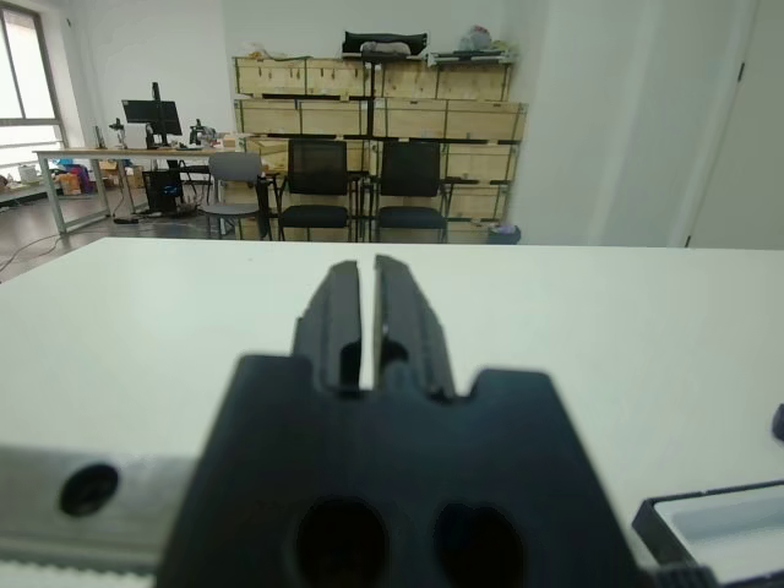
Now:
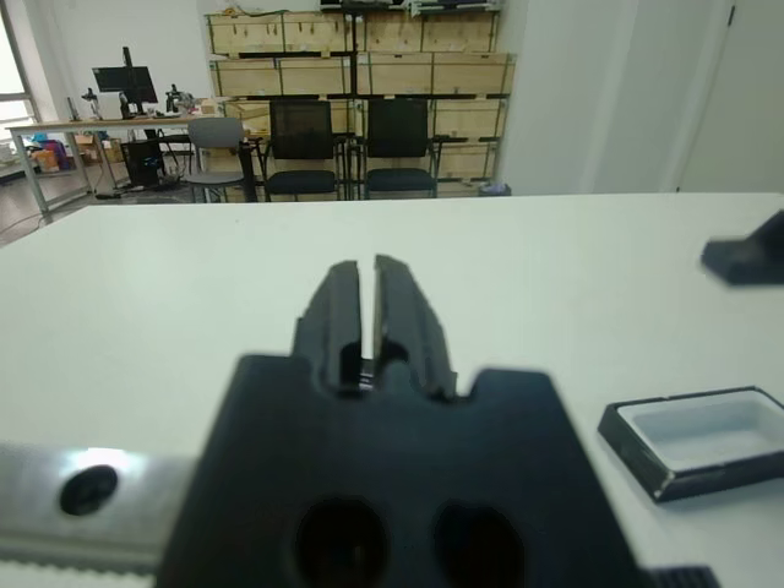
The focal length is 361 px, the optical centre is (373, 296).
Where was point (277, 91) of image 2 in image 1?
[296, 130]
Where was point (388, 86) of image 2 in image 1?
[403, 129]
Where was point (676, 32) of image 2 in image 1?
[686, 87]
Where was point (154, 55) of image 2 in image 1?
[182, 92]
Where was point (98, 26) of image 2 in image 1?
[131, 61]
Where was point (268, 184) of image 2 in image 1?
[282, 216]
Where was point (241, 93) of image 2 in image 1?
[262, 131]
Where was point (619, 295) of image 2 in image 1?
[643, 362]
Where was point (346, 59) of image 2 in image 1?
[363, 103]
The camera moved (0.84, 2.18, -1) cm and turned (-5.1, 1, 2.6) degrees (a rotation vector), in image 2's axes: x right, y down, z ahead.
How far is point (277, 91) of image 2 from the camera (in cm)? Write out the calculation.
Match in image 1: (296, 130)
Lens distortion: small
With the camera's turn undone = (296, 130) rotated by (5.1, -1, -2.6) degrees = (277, 93)
Disparity in y = 93 - 91 = 2 px, too small to triangulate
Depth by eye ≈ 301.1 cm
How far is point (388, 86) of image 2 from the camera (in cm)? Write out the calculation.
Match in image 1: (403, 129)
Lens distortion: small
With the camera's turn undone = (403, 129) rotated by (5.1, -1, -2.6) degrees = (389, 87)
Disparity in x = 389 - 388 = 1 px, too small to triangulate
Depth by eye ≈ 288.6 cm
